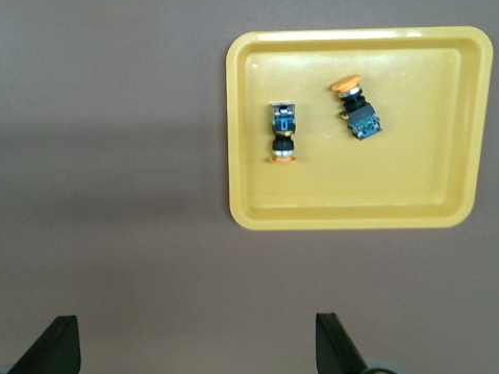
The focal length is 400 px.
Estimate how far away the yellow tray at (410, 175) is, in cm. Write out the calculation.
Real span ≈ 33.1 cm
Edges: (229, 131), (483, 126)
Span in pixels = √((483 - 229)² + (131 - 126)²) = 254 px
Depth = focal length × real span / span in pixels = 400 × 33.1 / 254 = 52.1 cm
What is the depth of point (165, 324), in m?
0.634
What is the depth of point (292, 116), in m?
0.514
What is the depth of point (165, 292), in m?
0.620
